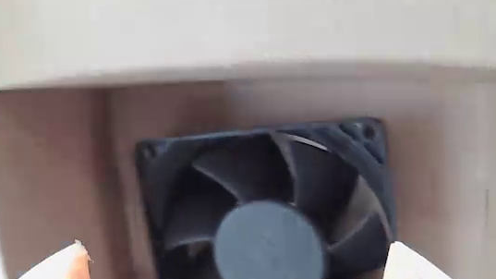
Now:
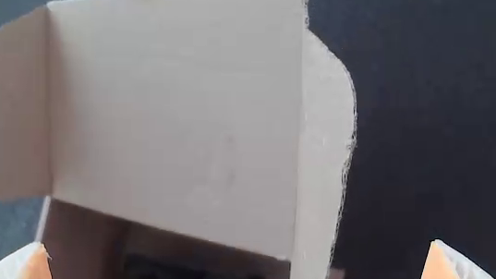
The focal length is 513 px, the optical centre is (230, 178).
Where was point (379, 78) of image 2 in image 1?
out of view
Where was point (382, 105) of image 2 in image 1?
out of view
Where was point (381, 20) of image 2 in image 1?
out of view
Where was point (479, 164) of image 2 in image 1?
out of view
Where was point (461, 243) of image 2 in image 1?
out of view
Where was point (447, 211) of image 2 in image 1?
out of view
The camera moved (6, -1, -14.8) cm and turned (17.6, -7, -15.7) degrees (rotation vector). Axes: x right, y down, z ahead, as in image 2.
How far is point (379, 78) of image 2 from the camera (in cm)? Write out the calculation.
Match in image 1: out of view, so can't triangulate
Estimated depth ≈ 33.5 cm
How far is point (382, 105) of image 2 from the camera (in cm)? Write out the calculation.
Match in image 1: out of view, so can't triangulate
Estimated depth ≈ 32.9 cm
